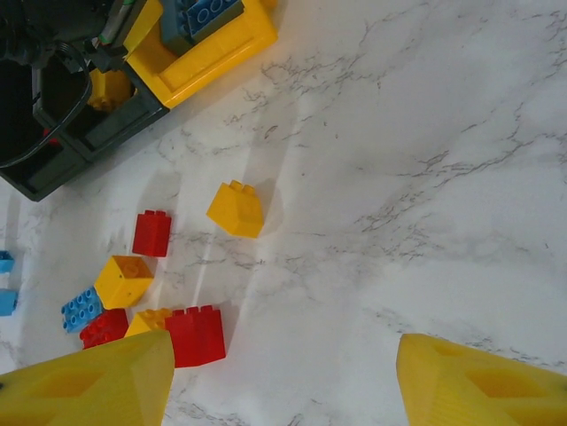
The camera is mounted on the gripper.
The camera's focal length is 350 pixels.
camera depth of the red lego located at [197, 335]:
26 centimetres
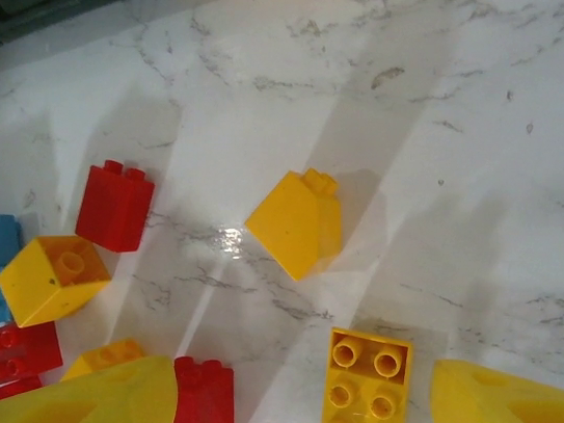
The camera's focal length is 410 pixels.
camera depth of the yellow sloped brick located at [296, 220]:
15 centimetres
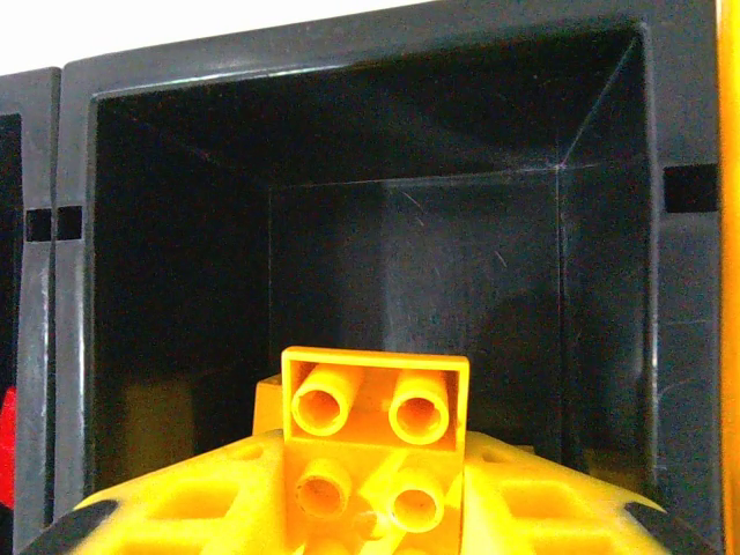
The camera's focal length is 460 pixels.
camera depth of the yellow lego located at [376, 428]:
8 centimetres
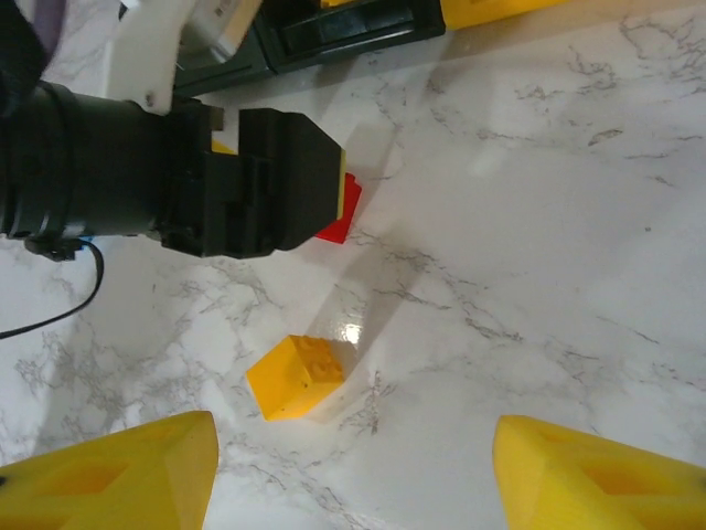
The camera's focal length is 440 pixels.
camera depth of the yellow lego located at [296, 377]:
23 centimetres
